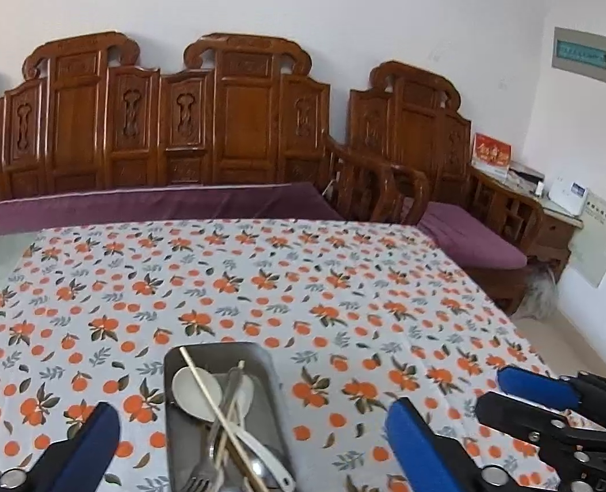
- viewer distance to the spot at pixel <45, 155>: 1.15 meters.
- the spot at pixel <286, 180> depth (from camera): 1.51 meters.
- measured depth of the spot at pixel <183, 121>: 1.32 meters.
- the spot at pixel <486, 347> depth: 0.56 meters.
- the spot at pixel <445, 206> observed depth: 1.63 meters.
- camera depth of the spot at pixel <307, 178>: 1.53 meters.
- the spot at pixel <27, 301> depth from viewpoint: 0.46 meters.
